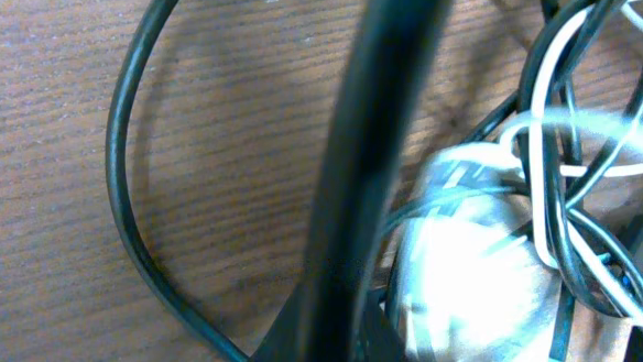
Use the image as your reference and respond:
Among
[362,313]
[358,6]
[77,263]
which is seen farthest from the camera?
[358,6]

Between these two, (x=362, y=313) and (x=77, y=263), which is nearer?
(x=362, y=313)

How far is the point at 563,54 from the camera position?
102mm

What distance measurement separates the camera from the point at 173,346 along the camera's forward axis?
10.4 centimetres

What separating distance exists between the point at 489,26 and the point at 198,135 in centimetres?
11.2

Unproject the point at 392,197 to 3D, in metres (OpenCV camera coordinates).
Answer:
(0.023, 0.005, 0.117)

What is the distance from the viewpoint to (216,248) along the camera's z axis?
108 millimetres

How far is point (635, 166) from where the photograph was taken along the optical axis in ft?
0.421

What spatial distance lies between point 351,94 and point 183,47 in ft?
0.181

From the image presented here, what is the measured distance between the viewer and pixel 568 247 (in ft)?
0.327

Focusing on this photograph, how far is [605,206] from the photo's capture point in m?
0.127

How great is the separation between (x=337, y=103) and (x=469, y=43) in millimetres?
56

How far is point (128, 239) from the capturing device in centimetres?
10.2

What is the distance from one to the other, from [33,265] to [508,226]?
14.4 cm

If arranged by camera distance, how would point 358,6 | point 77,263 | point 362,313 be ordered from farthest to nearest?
1. point 358,6
2. point 77,263
3. point 362,313

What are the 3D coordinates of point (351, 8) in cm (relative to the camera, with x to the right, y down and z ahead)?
(1.1, -6.0, 12.2)

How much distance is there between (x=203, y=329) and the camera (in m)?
0.104

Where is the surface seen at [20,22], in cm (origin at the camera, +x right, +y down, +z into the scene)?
(-8.8, -4.6, 10.5)

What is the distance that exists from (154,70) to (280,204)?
0.184 feet

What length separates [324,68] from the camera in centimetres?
11.9

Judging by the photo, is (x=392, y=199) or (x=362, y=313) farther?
(x=392, y=199)

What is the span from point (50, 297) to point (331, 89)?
0.102 metres
